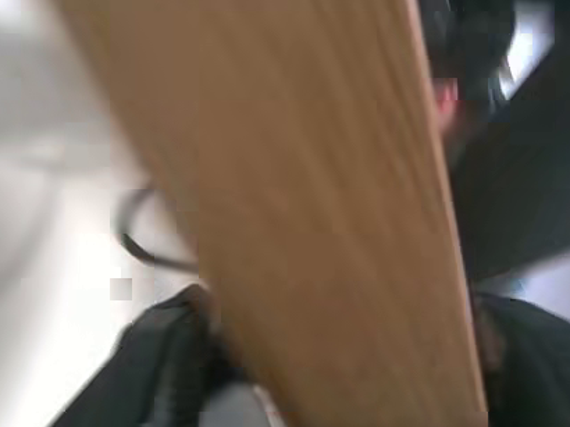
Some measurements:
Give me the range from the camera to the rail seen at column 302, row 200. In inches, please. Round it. Around 3 inches.
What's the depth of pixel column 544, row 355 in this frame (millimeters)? Around 71 millimeters.
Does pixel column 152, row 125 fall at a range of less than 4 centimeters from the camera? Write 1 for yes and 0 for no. 0
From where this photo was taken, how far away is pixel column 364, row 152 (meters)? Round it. Around 0.07 meters.
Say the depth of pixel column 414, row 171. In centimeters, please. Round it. Around 7 centimeters.
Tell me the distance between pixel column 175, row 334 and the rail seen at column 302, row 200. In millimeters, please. Around 31 millimeters.
